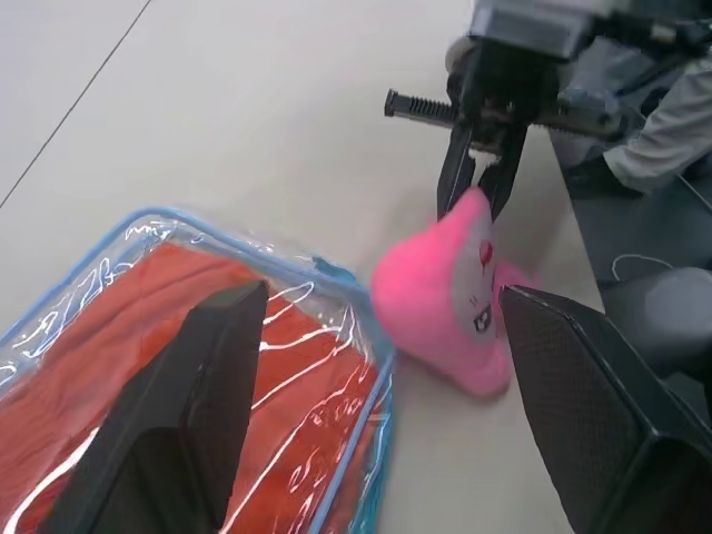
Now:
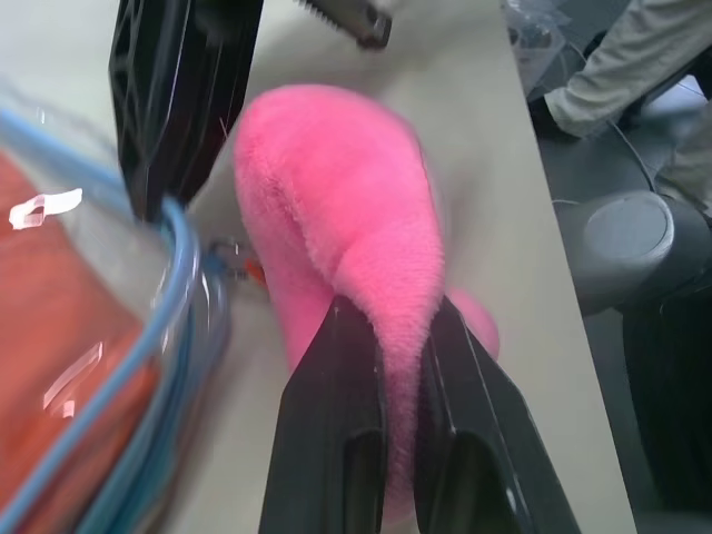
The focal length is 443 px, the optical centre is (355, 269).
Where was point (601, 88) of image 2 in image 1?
[662, 145]
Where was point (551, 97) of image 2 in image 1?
[610, 155]
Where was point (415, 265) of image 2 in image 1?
moved
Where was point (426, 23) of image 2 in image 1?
hidden
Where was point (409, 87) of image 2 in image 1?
hidden
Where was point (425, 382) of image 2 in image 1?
on the gripper
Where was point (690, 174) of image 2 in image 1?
out of view
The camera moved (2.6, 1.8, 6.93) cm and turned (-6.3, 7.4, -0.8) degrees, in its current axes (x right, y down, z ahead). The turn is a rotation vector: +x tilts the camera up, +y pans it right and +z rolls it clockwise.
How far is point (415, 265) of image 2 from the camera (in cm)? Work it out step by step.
Same point in image 1: it moved, so can't triangulate
Depth ≈ 7.1 cm
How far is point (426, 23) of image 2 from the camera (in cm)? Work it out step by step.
Same point in image 1: hidden, so can't triangulate
Depth ≈ 27.8 cm
